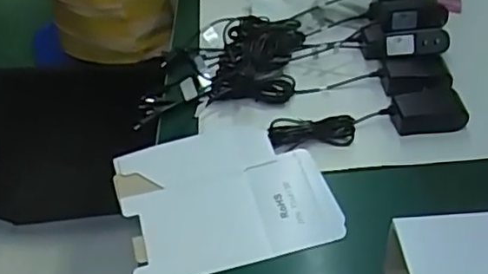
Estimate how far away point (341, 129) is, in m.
0.64
